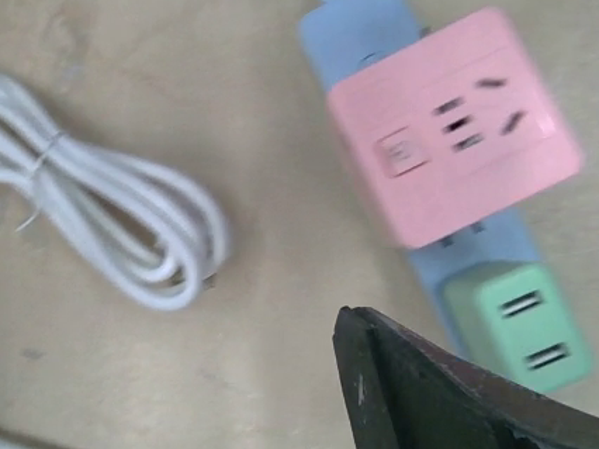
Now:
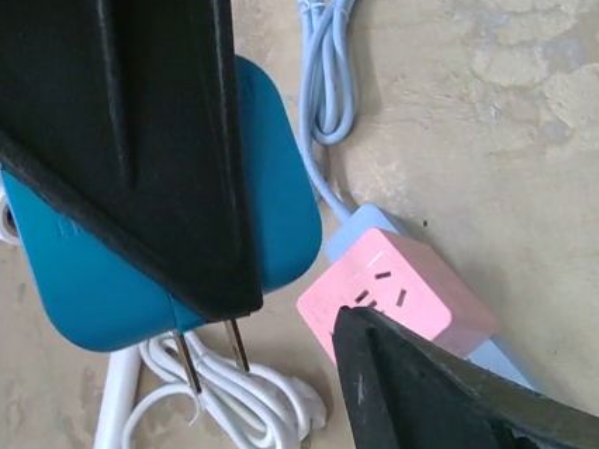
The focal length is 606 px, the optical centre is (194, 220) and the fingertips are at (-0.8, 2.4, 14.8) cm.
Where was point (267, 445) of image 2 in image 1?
[162, 278]
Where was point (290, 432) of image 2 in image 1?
[206, 267]
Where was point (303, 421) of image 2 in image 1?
[219, 250]
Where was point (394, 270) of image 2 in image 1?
[513, 79]
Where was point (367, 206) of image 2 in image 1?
out of view
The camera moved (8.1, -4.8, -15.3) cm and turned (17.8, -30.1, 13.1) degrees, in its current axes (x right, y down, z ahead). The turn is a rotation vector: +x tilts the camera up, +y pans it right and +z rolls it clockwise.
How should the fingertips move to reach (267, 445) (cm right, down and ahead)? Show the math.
Match in image 1: (162, 278)
Lens distortion: small
Without the rotation = (162, 278) rotated by (-17.8, 30.1, -13.1) degrees = (561, 471)
Parallax in x = 561 - 267 = 294 px
Pixels from centre = 561 - 194 = 367 px
Depth = (focal length * move right - pixels from centre * move ahead) / parallax = (606 * 8.1 - 367 * (-15.3)) / 294 = (4908.6 - (-5615.1)) / 294 = 10523.7 / 294 = 35.8 cm
Right of the camera = (x - centre x) * depth / focal length = (267 - 194) * 35.8 / 606 = 4.3 cm
Down from the camera = (y - centre y) * depth / focal length = (445 - 220) * 35.8 / 606 = 13.3 cm
From the fingertips = (right, down, depth) - fingertips = (4.3, 13.3, 35.8) - (-0.8, 2.4, 14.8) = (5.1, 10.9, 21.0) cm
Between the fingers? no
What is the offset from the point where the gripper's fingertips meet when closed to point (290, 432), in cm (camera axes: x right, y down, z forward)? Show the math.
Match in image 1: (206, 267)
Lens distortion: small
Without the rotation = (206, 267) rotated by (-17.8, 30.1, -13.1) degrees = (619, 450)
Parallax in x = 619 - 290 = 329 px
Pixels from centre = 619 - 194 = 425 px
Depth = (focal length * move right - pixels from centre * move ahead) / parallax = (606 * 8.1 - 425 * (-15.3)) / 329 = (4908.6 - (-6502.5)) / 329 = 11411.1 / 329 = 34.7 cm
Right of the camera = (x - centre x) * depth / focal length = (290 - 194) * 34.7 / 606 = 5.5 cm
Down from the camera = (y - centre y) * depth / focal length = (432 - 220) * 34.7 / 606 = 12.1 cm
From the fingertips = (right, down, depth) - fingertips = (5.5, 12.1, 34.7) - (-0.8, 2.4, 14.8) = (6.3, 9.7, 19.9) cm
Between the fingers? no
